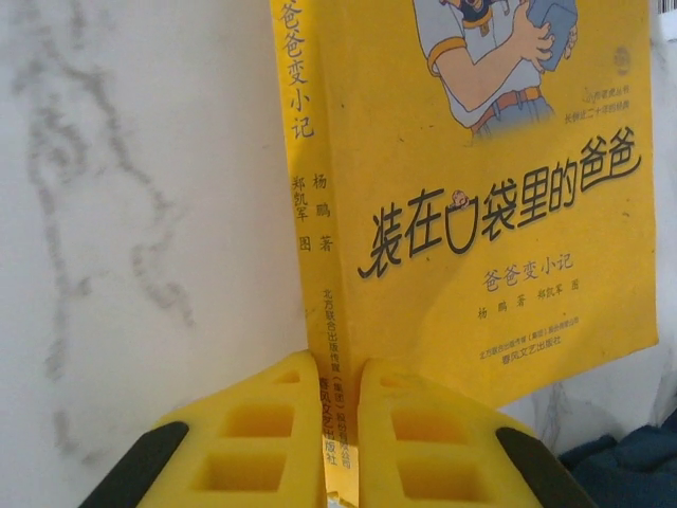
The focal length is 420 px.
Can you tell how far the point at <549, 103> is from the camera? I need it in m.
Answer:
I'd say 0.119 metres.
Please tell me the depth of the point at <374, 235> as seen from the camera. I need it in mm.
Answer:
Maybe 93 millimetres.
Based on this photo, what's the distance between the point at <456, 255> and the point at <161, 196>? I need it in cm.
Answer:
Best guess: 7.1 centimetres.
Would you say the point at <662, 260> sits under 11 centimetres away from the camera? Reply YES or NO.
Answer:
NO
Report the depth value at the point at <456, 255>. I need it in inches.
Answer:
Somewhere near 4.2 inches.
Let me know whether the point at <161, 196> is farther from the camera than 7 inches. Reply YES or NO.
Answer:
NO
